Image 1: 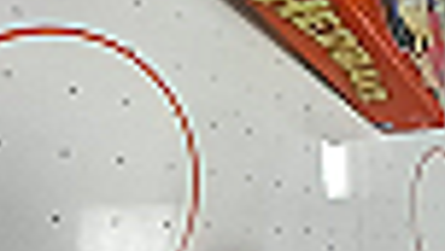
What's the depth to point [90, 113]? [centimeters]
22.7

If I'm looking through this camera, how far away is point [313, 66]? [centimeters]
33.6

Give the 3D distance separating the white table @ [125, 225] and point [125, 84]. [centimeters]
6.0

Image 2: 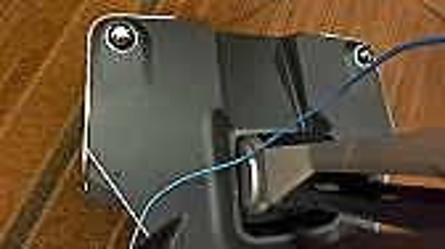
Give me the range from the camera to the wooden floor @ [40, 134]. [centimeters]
61.6

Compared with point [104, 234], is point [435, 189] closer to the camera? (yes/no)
Yes.

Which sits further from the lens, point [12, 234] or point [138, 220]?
point [12, 234]

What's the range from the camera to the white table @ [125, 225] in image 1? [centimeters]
23.0

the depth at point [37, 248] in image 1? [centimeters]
20.6

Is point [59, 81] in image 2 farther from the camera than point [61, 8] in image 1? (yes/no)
Yes.

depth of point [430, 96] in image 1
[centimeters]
32.6

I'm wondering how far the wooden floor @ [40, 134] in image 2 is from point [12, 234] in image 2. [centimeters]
24.5

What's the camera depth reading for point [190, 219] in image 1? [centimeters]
25.3

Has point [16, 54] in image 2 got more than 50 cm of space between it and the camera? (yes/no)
Yes.

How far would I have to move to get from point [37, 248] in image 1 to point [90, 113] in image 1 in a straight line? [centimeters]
5.5

